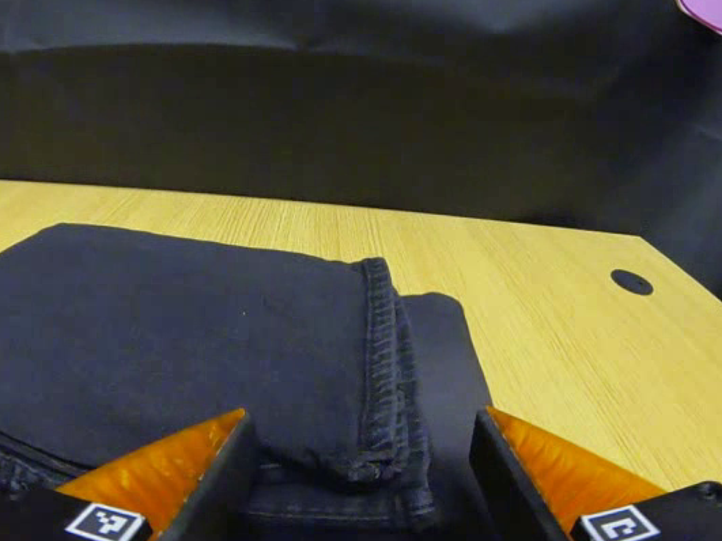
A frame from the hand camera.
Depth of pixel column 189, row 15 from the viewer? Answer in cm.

Its depth is about 31.0 centimeters.

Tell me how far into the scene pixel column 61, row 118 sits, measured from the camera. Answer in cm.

35.0 centimeters from the camera.

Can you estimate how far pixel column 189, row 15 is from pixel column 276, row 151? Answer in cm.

Close to 18.0 centimeters.

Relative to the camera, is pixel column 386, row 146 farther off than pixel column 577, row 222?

Nope.

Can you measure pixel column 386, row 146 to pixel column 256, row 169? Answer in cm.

13.6 centimeters

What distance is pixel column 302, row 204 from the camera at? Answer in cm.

Roughly 44.5 centimeters.

